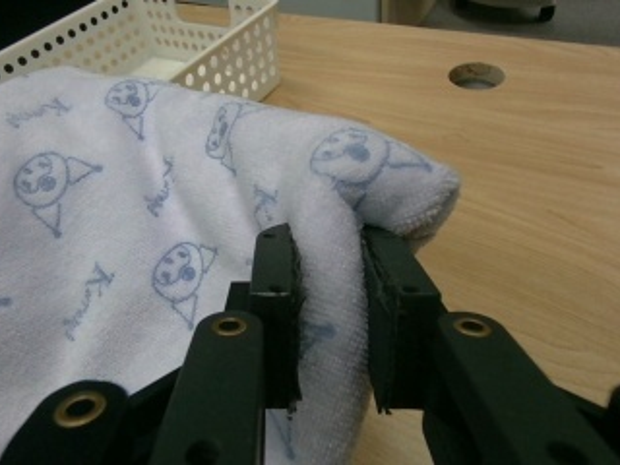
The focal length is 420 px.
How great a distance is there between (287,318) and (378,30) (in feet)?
1.614

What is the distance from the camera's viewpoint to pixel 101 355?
0.105 meters

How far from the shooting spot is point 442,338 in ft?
0.223

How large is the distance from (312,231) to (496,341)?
0.131 ft

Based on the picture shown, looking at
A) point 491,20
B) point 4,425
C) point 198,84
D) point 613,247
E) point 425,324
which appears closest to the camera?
point 425,324

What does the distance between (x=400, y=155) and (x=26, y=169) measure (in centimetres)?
11.1

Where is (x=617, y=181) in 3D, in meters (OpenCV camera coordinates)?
(0.209, -0.035, 0.296)

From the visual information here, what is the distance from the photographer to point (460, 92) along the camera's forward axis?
1.272 ft

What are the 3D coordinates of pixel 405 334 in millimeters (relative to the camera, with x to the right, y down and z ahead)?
(16, 18, 73)

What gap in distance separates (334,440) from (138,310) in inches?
2.38

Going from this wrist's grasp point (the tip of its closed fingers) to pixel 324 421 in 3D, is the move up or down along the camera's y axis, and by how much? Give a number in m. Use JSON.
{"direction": "down", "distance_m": 0.031}

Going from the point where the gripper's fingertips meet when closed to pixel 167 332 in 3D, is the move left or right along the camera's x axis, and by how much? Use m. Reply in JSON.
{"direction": "left", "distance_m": 0.039}

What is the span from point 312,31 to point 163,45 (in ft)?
0.585

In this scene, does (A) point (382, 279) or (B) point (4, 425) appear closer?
(A) point (382, 279)

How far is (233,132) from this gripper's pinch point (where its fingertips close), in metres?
0.046

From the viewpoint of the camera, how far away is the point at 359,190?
0.299 ft

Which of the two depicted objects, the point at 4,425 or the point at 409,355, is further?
the point at 4,425

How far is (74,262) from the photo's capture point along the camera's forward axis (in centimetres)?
11.6

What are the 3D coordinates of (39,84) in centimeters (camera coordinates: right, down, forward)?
(-10.5, -5.8, 15.8)

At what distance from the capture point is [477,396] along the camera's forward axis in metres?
0.056

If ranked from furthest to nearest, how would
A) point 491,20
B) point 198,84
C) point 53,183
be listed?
point 491,20, point 198,84, point 53,183

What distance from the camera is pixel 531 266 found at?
259 mm

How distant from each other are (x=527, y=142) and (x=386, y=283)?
12.15 inches

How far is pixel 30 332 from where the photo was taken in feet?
0.350

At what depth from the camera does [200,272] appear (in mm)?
111

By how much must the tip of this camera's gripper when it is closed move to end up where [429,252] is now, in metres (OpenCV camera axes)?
(0.073, 0.007, 0.160)
